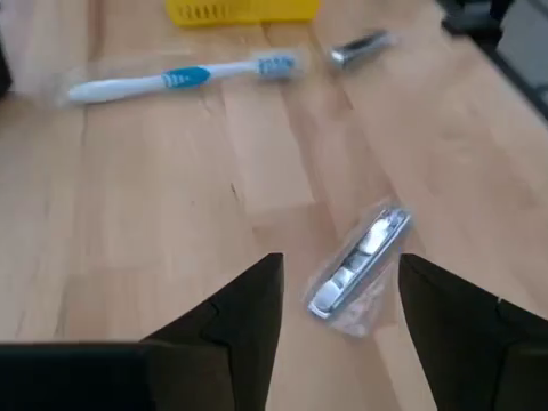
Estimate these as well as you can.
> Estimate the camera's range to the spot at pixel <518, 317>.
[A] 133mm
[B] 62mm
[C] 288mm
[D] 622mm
B
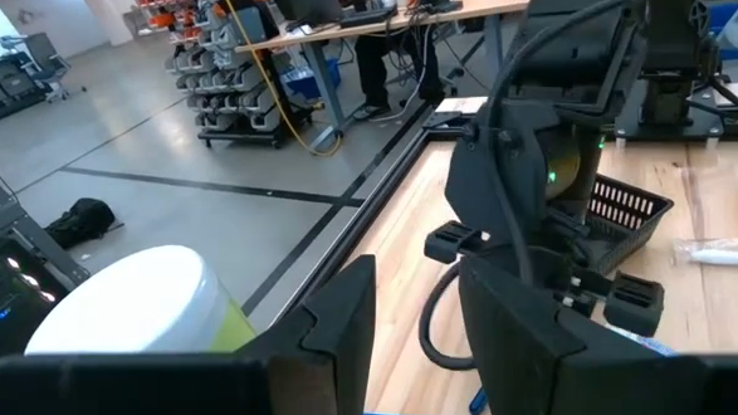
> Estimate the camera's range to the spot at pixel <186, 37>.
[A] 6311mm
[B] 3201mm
B
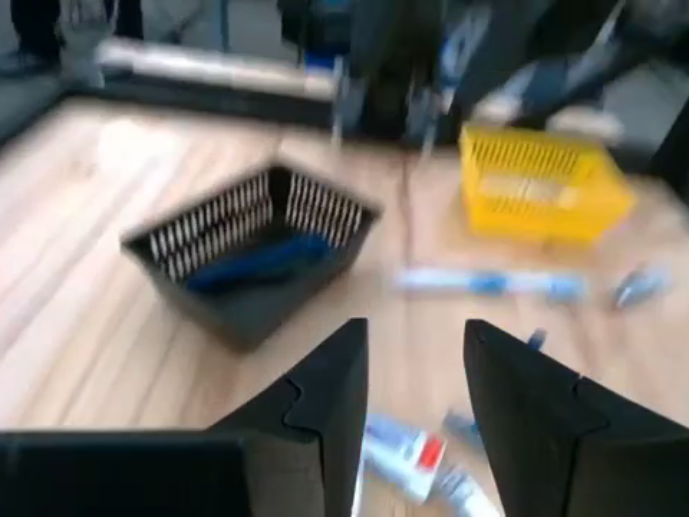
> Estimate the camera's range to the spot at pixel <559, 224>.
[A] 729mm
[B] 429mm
B
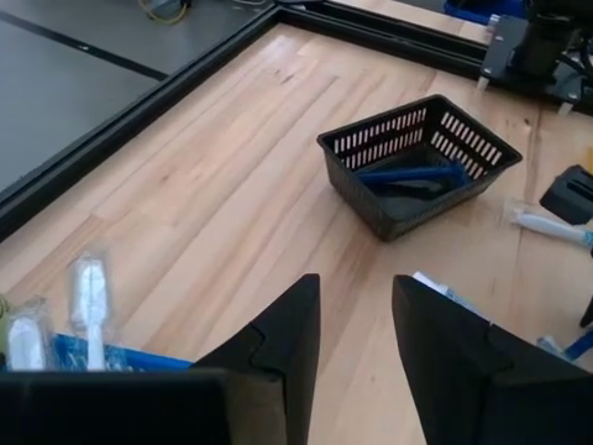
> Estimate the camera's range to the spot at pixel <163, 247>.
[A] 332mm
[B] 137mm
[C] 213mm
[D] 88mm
A
